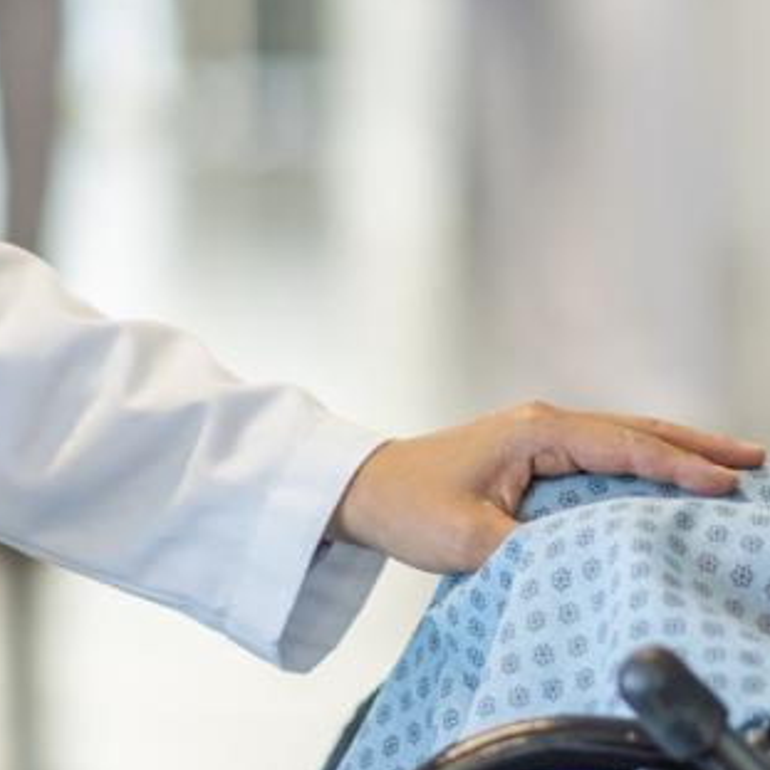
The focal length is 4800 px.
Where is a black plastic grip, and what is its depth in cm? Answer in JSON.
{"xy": [672, 704], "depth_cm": 176.3}
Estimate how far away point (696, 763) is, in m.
1.783
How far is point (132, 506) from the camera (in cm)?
233.1
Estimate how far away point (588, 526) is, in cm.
199.2
